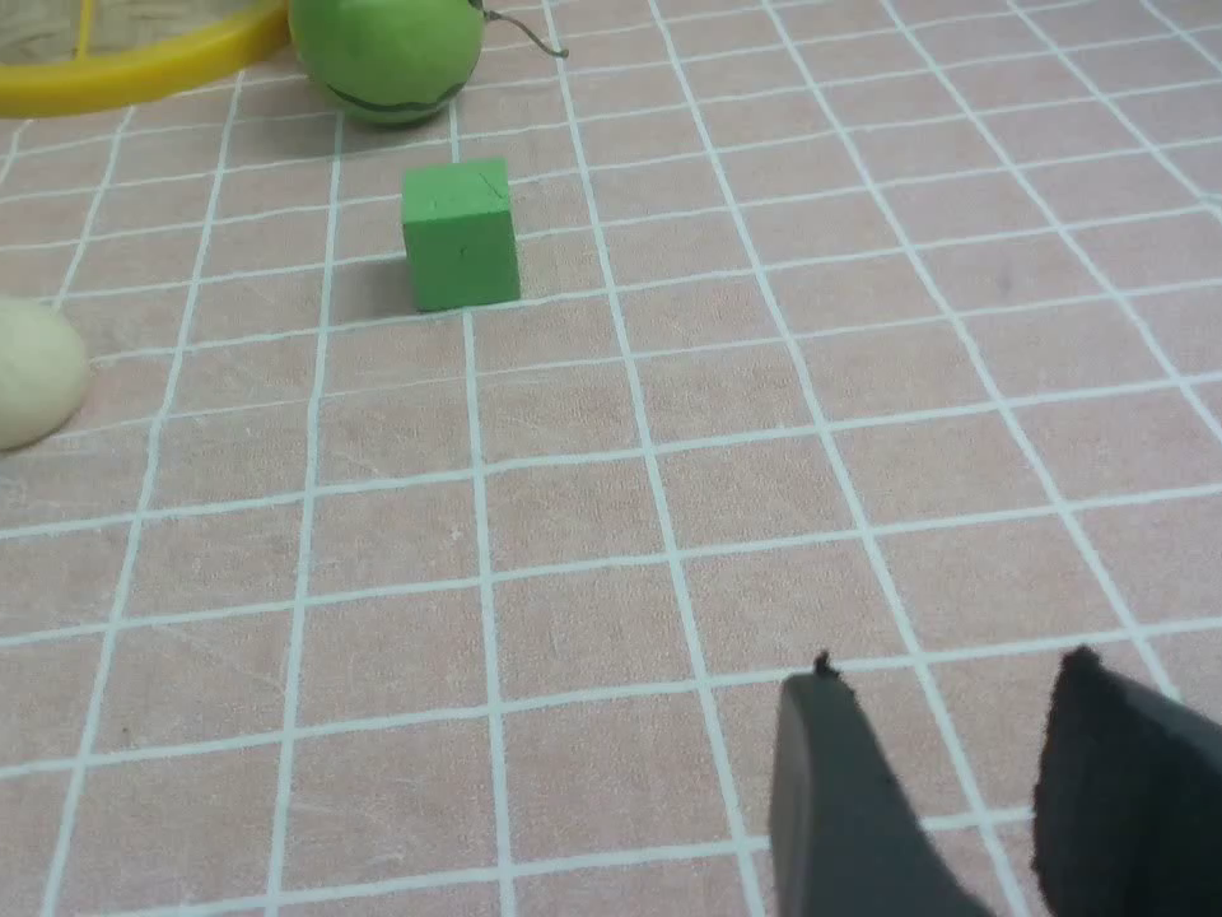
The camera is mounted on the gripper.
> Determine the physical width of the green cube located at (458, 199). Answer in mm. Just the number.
34
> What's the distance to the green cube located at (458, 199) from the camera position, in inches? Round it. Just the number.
15
